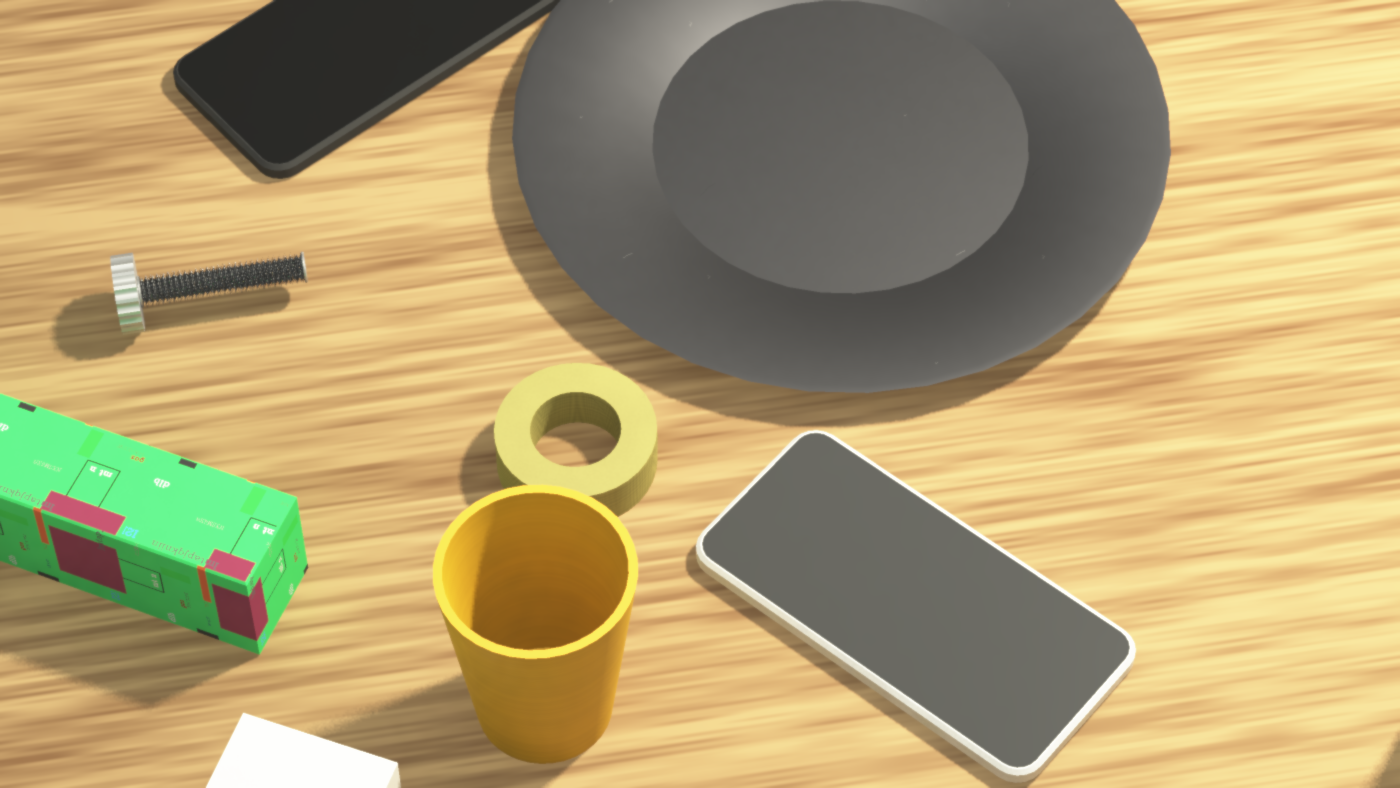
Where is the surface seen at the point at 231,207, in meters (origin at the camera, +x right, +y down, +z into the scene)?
(-0.174, -0.069, 1.375)

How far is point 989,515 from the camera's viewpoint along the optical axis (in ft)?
4.250

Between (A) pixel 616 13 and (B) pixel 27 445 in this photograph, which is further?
(A) pixel 616 13

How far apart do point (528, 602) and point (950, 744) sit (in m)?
0.149

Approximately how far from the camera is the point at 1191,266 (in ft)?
4.456

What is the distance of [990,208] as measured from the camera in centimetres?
136.9

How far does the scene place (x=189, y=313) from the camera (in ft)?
4.418

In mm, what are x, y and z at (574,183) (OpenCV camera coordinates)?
(-46, -78, 1365)

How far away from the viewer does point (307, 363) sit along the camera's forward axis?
1.334 meters

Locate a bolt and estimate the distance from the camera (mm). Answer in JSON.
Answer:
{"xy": [192, 284], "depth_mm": 1333}

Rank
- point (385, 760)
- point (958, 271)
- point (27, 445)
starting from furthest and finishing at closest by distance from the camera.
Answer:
point (958, 271)
point (27, 445)
point (385, 760)

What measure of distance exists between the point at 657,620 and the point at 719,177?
0.192 metres

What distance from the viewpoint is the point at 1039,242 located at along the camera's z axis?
135.2cm

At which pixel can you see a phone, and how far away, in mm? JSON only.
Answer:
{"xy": [916, 605], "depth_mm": 1265}

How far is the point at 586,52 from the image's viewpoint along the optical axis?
140.2 centimetres

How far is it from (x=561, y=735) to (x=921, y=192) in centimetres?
27.4

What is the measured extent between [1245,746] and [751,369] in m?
0.220

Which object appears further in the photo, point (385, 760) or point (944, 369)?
point (944, 369)

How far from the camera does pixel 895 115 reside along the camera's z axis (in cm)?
139.4
